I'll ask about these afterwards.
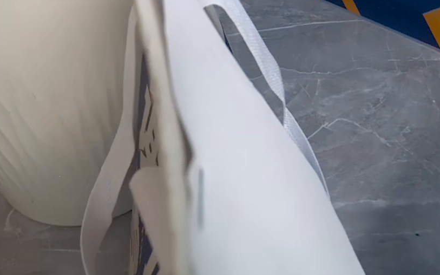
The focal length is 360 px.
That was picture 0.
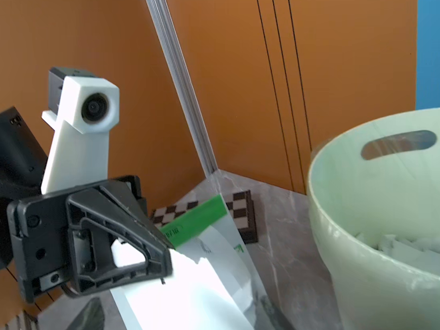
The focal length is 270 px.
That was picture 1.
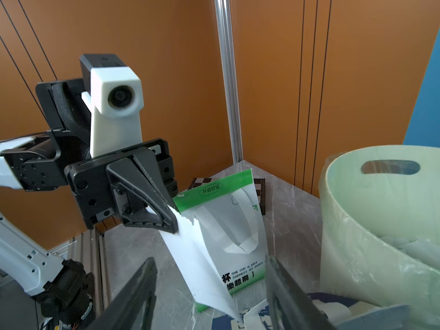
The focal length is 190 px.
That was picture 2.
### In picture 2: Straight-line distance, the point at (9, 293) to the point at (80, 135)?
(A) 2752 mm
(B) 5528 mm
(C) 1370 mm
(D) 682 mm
D

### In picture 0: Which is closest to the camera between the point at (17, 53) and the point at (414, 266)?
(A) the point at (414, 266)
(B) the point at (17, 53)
B

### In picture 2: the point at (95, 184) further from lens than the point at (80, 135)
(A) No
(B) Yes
A

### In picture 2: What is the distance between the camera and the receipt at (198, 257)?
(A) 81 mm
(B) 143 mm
B

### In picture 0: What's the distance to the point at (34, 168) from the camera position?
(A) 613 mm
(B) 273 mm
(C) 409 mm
B

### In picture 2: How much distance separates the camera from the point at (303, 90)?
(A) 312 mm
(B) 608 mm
B

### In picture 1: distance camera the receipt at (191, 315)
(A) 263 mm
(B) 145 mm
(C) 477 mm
B

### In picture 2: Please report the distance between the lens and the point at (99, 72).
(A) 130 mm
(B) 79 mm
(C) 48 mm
A

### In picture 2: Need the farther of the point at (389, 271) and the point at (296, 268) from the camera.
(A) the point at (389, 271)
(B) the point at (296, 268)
B

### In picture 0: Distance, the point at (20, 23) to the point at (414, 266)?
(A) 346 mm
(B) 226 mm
A

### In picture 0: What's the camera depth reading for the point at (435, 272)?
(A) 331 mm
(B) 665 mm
A

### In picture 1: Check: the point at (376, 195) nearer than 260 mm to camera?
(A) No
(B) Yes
A

